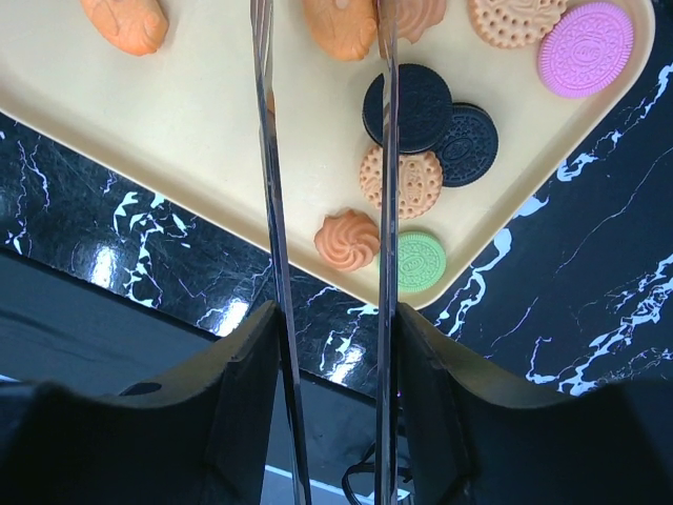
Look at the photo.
Suppose the orange cookie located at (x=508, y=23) is pushed on its right side, camera view. Does it slide toward the orange swirl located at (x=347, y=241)? yes
To push the orange cookie off the nearer of the photo's left and right edges, which side of it do I poke, left or right? left
